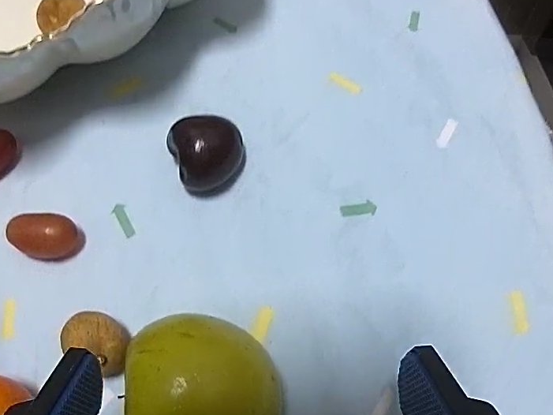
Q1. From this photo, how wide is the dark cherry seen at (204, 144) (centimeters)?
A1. 2.6 centimeters.

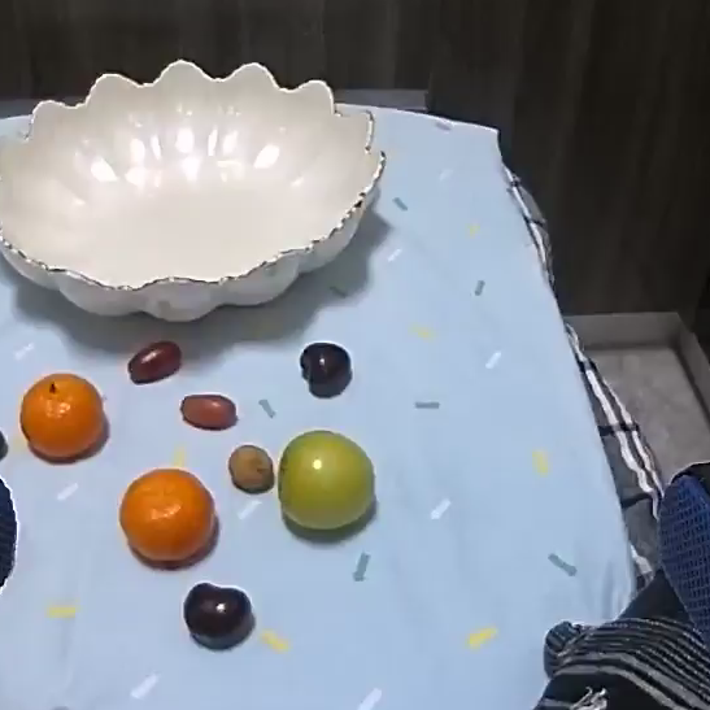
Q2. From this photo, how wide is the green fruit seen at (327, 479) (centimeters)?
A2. 4.4 centimeters.

